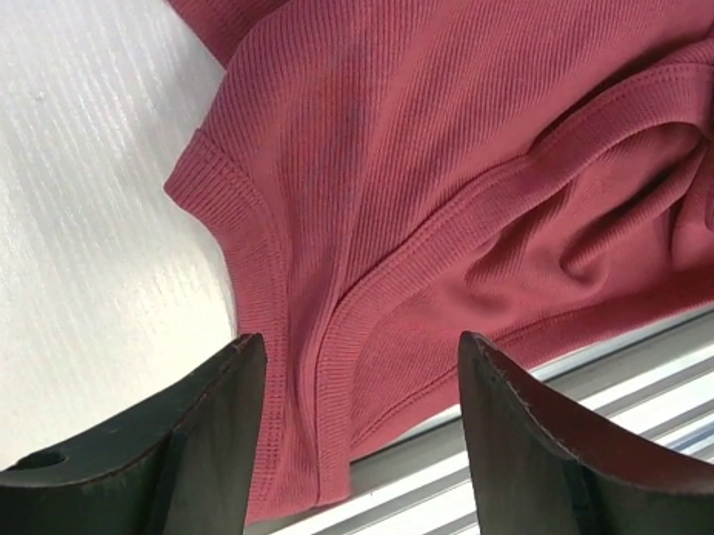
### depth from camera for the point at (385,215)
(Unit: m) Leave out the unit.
0.202

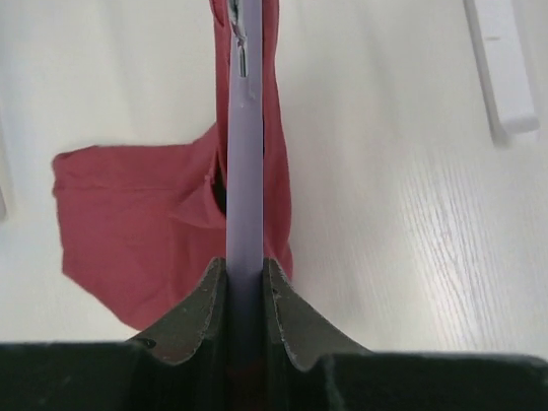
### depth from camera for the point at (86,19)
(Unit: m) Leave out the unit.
0.464

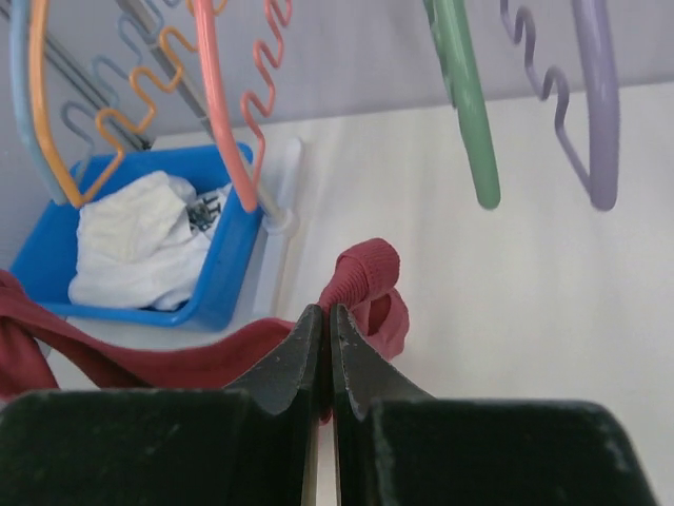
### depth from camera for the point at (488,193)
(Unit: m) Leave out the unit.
0.199

